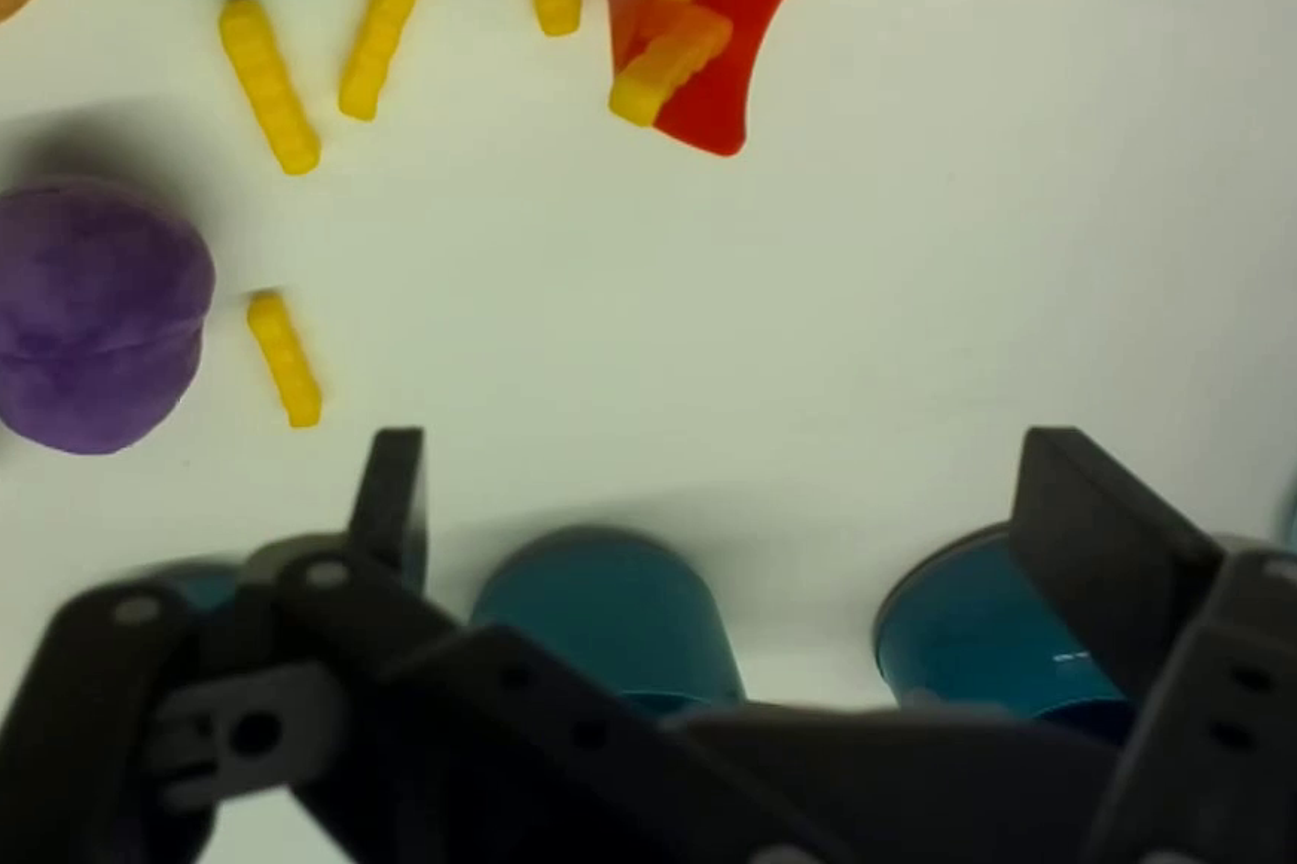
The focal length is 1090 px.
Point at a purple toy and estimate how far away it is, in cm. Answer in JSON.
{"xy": [84, 263], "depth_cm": 29.2}
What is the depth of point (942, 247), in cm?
37.6
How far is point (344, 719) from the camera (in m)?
0.109
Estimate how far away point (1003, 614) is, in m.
0.435
